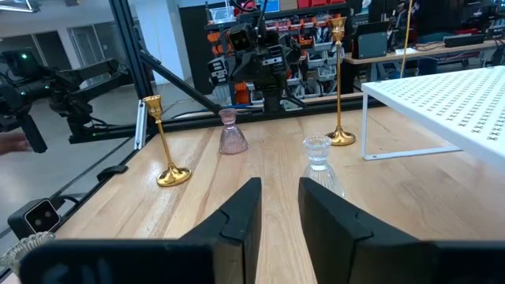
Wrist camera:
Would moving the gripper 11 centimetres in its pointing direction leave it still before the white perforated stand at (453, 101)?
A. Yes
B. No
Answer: A
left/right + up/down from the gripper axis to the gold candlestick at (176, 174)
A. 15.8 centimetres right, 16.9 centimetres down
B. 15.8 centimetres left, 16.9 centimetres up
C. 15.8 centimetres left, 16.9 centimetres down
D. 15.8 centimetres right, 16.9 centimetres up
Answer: C
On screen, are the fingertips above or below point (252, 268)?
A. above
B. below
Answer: A
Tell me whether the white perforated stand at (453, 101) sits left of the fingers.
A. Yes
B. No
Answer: B
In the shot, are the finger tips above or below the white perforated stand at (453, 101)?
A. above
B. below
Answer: B
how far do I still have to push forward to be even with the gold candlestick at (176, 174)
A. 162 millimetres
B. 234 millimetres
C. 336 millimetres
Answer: C
